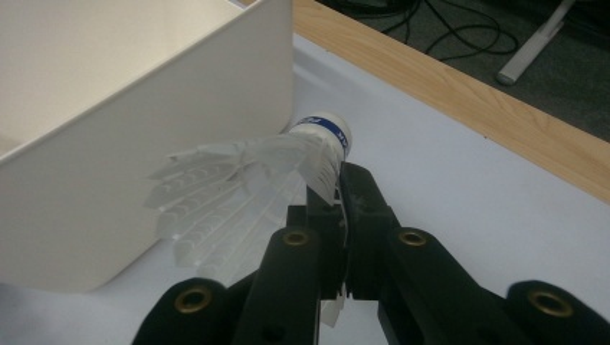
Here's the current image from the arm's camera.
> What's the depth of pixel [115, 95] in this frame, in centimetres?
About 13.9 centimetres.
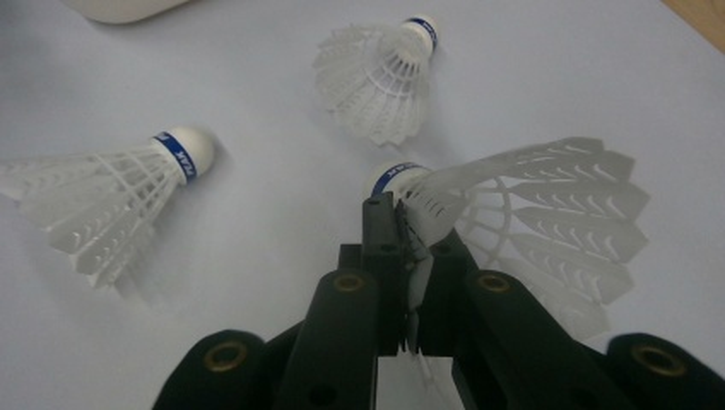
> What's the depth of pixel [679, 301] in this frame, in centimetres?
About 20.1 centimetres.
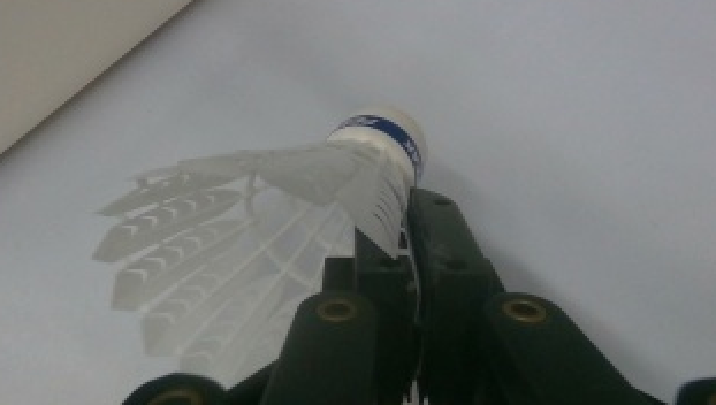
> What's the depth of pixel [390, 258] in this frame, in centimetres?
About 8.7 centimetres.
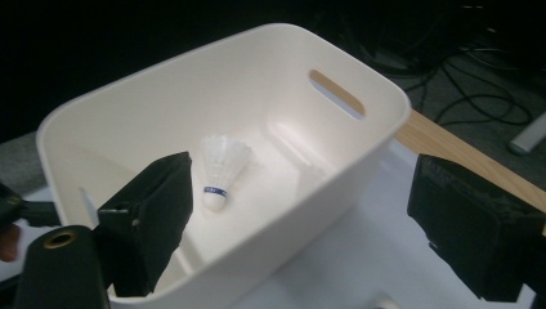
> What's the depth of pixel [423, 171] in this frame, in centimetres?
About 8.6 centimetres.
